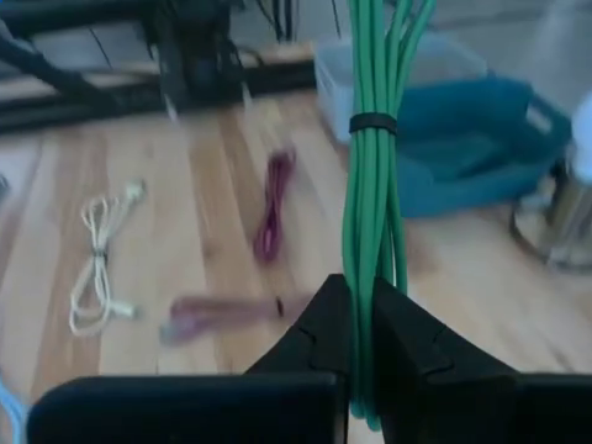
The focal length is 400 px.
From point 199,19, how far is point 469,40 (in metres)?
2.98

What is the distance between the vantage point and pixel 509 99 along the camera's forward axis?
454mm

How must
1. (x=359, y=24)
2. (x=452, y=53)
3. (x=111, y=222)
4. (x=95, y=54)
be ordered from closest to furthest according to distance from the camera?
(x=359, y=24) → (x=111, y=222) → (x=452, y=53) → (x=95, y=54)

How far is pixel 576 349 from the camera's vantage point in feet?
0.99

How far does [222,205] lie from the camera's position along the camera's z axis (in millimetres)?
436

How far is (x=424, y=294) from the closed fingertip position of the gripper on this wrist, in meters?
0.26

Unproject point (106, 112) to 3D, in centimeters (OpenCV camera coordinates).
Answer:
(-25.7, -14.9, 56.3)

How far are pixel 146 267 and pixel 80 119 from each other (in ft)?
0.98

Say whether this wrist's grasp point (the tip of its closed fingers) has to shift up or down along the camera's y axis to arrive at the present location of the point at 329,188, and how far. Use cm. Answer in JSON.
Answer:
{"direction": "up", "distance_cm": 5.7}

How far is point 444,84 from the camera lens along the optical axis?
0.45m

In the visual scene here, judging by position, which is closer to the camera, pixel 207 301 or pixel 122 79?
pixel 207 301

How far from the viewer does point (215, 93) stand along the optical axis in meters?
0.57

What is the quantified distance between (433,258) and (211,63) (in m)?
0.40

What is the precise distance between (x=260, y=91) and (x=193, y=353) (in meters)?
0.41

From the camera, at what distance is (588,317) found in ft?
1.05

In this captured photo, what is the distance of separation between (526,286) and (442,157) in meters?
0.19

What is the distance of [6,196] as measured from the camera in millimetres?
462

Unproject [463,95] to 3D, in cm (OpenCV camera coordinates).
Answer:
(19.7, -14.9, 46.3)

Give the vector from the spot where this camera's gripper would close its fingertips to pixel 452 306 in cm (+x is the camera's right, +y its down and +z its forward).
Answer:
(11.6, 5.3, 22.6)

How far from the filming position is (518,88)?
443 mm

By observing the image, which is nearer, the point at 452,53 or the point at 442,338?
the point at 442,338

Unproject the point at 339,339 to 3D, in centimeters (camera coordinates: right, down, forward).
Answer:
(0.8, 2.0, 6.9)

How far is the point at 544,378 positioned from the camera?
3.5 cm

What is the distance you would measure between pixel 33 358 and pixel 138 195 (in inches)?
7.39

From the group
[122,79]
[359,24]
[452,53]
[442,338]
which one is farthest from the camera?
[122,79]

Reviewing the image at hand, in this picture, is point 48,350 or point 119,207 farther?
point 119,207

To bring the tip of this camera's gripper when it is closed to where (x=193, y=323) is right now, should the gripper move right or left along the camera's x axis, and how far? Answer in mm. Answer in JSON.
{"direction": "left", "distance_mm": 98}
